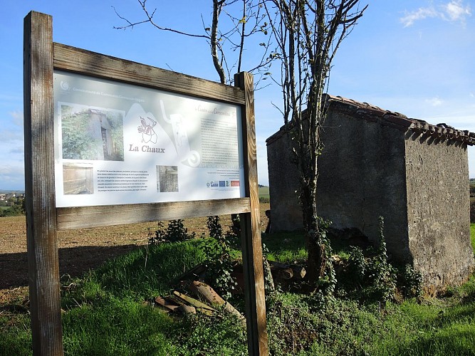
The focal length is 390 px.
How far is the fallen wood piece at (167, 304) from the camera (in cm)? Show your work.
Edge pixels: (155, 298), (176, 309)
True size ≈ 26.3 cm
Size in the image = √((176 - 155)² + (309 - 298)²) = 24 px
Depth = focal length · true size / size in the image = 390 · 26.3 / 24 = 427.4 cm
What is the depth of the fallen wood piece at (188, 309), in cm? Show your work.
Edge pixels: (178, 307), (196, 312)
True size ≈ 20.5 cm
Size in the image = √((196 - 178)² + (312 - 307)²) = 19 px
Depth = focal length · true size / size in the image = 390 · 20.5 / 19 = 420.8 cm
